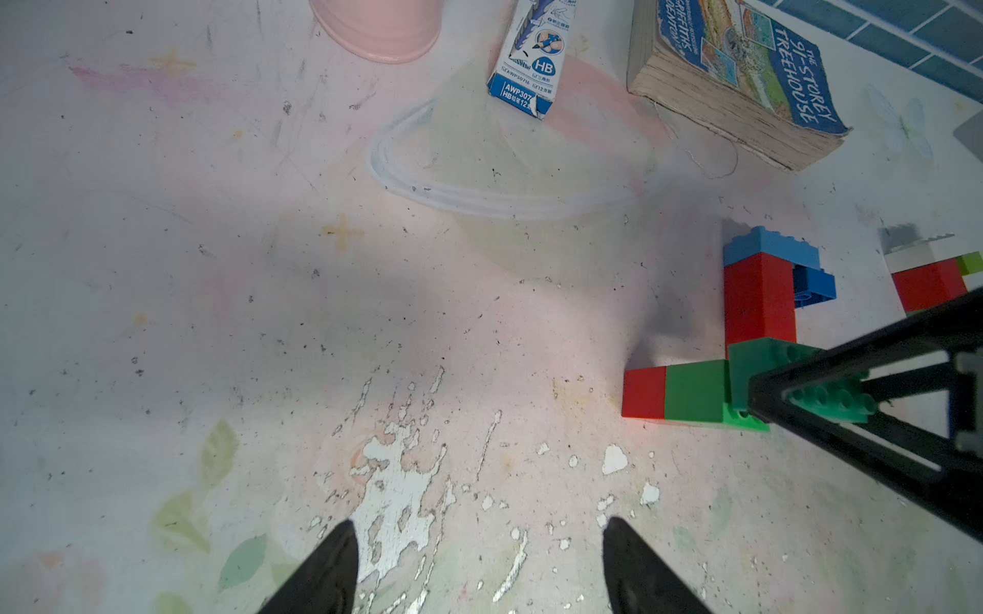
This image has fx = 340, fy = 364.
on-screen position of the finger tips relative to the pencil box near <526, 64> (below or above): below
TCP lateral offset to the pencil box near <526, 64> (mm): 35 to the right
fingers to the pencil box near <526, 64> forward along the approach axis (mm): 256
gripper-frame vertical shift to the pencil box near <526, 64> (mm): 137 up
